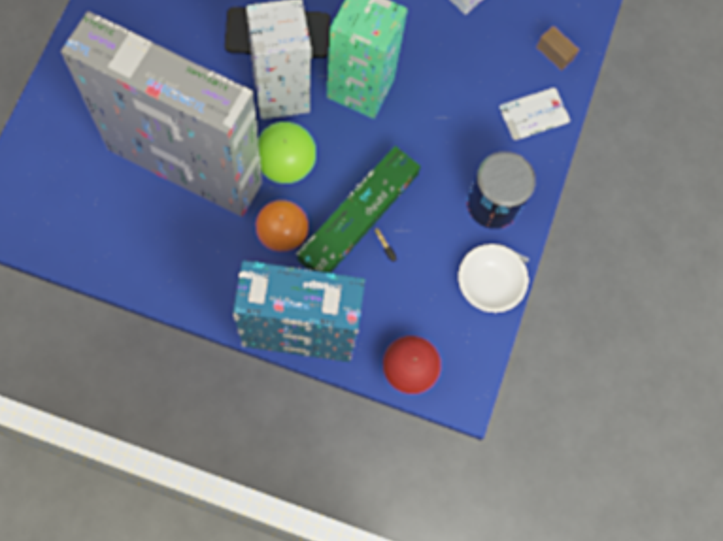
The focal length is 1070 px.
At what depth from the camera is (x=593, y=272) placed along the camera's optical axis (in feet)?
7.032

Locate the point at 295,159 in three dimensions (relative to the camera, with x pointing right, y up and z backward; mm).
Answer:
(-86, 145, -1392)

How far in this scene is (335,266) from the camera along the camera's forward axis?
1.414 m

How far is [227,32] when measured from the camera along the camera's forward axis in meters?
1.498

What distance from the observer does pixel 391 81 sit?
1.490 meters

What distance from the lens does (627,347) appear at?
210.8 centimetres

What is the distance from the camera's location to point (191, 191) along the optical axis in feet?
4.726

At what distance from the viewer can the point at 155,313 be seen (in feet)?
4.594

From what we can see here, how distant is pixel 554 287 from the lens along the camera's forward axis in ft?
6.992

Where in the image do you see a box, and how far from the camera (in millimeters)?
(359, 212), 1411 millimeters

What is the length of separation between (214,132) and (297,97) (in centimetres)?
28.0

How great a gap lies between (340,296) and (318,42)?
462 mm

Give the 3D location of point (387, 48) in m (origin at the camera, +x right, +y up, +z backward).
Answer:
(0.032, 0.271, -1.291)
